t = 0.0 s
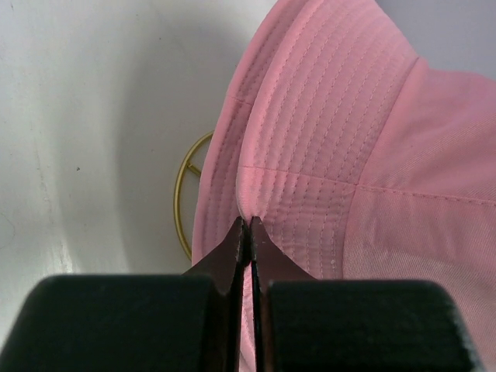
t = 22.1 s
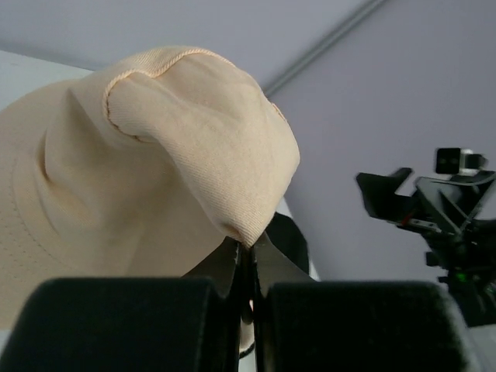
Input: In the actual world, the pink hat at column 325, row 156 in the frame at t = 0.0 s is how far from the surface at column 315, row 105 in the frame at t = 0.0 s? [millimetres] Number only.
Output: 29
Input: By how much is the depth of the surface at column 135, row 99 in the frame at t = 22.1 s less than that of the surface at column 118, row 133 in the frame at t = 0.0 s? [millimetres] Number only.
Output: 99
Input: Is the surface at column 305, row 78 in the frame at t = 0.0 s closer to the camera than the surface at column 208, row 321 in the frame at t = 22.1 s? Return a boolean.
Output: False
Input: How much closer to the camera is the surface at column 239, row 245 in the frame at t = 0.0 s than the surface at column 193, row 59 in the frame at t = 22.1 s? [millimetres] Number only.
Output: 24
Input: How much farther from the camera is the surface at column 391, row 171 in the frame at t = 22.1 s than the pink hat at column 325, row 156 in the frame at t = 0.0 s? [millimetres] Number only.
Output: 631
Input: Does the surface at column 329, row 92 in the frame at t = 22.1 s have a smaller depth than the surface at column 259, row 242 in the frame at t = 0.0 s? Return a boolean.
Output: False
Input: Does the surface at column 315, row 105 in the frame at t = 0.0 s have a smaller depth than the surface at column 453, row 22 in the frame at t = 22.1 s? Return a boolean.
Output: True
